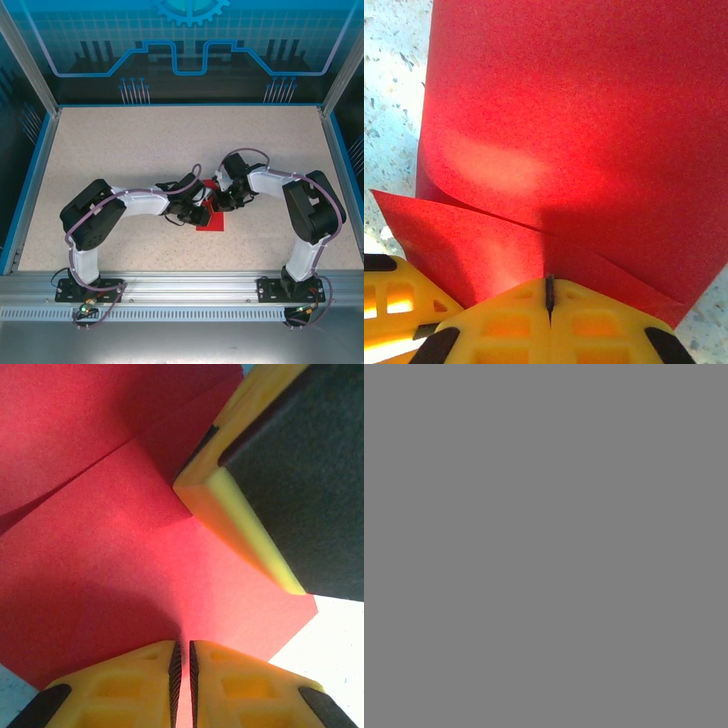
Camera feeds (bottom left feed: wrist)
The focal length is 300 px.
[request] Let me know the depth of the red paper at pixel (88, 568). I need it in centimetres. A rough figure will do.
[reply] 7 centimetres, roughly.
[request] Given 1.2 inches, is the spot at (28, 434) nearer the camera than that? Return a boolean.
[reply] False
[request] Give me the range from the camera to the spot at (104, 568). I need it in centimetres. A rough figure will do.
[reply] The spot at (104, 568) sits about 7 centimetres away.
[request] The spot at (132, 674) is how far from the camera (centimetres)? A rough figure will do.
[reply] Roughly 7 centimetres from the viewpoint.
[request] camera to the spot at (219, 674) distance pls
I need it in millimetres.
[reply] The camera is 68 millimetres from the spot at (219, 674).
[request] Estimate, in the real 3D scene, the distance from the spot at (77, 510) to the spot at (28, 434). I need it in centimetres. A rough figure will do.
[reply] My estimate is 2 centimetres.
